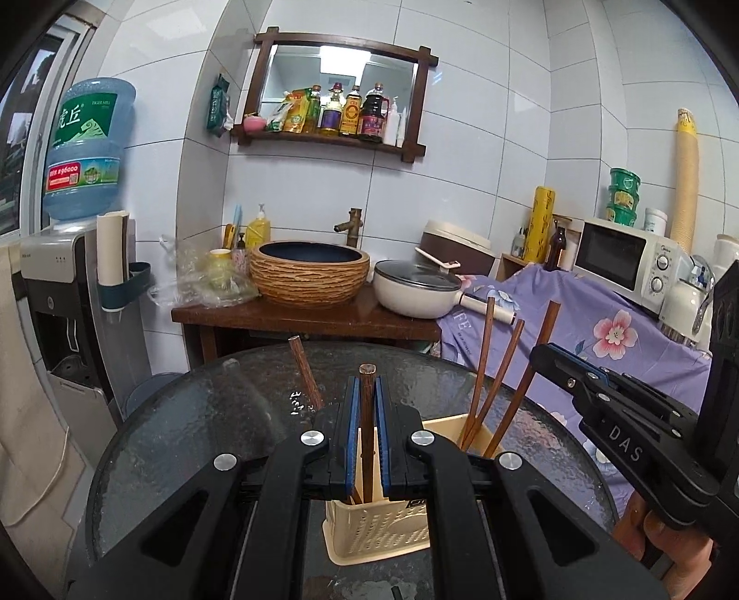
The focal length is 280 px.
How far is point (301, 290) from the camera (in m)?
0.754
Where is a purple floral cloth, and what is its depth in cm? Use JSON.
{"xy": [599, 326], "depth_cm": 69.2}
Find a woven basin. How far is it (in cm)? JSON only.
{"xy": [293, 273], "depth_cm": 73.0}
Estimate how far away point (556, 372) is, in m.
0.135
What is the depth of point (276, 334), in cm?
83.7
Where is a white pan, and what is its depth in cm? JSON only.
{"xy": [414, 290], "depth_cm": 78.5}
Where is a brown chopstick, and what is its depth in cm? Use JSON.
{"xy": [553, 309], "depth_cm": 15.5}
